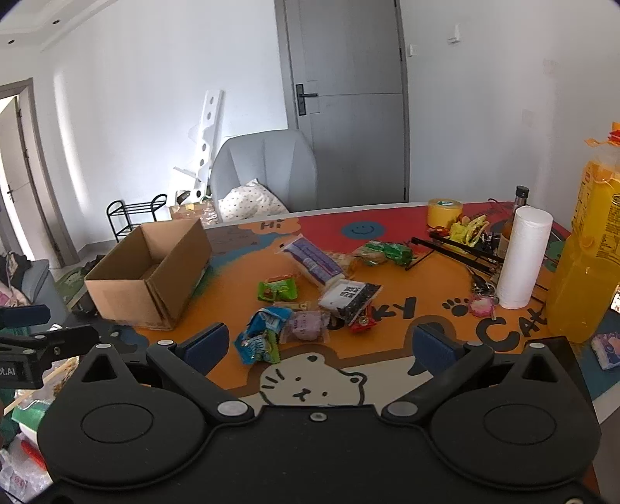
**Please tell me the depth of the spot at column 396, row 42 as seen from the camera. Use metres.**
1.59 m.

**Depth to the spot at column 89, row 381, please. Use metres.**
0.06 m.

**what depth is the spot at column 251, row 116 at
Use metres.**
1.87 m.

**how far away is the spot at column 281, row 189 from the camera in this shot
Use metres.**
1.24 m.

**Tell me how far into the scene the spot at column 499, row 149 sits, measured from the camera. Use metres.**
0.86 m.

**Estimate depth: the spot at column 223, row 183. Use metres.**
1.17 m.

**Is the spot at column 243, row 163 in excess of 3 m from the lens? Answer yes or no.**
No.

